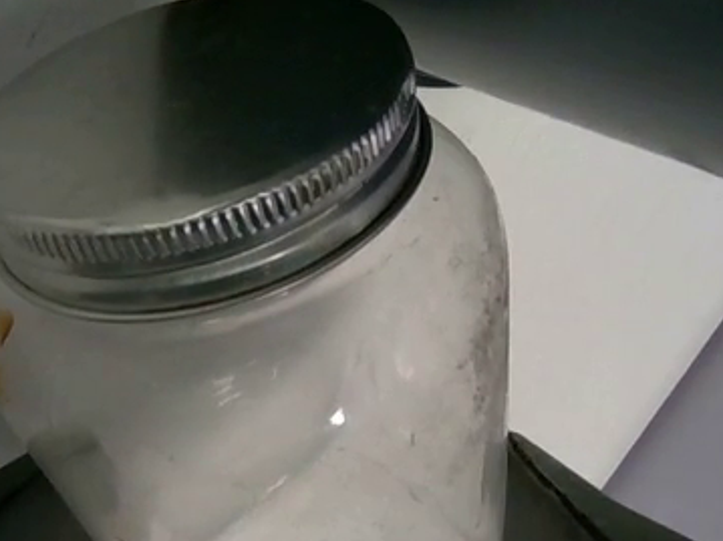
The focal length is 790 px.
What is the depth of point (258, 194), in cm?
7.2
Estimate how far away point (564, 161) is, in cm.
21.1
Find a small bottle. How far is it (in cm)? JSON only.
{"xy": [250, 326], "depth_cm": 8.2}
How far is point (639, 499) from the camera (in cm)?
36.5
